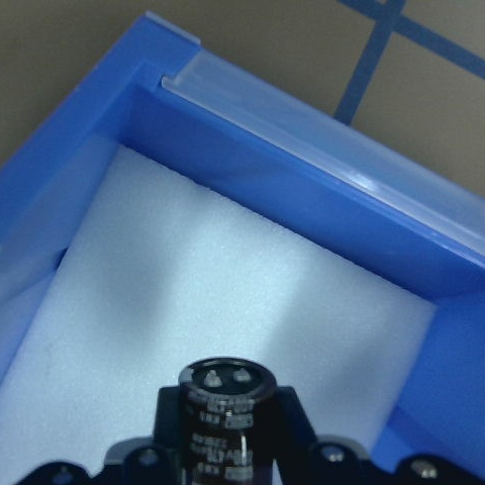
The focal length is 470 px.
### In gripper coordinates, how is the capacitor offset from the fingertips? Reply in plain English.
0.2 cm to the left, 2.0 cm up and 2.8 cm back from the fingertips.

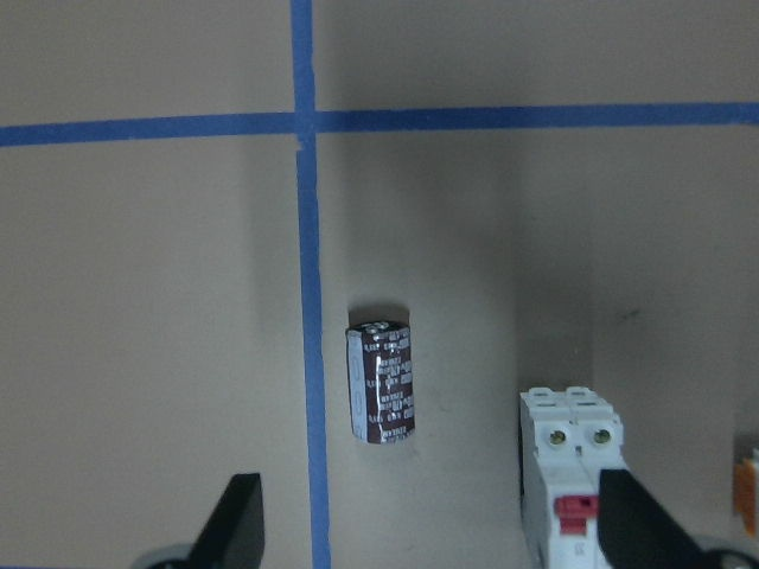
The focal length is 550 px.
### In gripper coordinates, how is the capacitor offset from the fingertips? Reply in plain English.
1.3 cm to the left, 0.5 cm up and 8.3 cm forward from the fingertips.

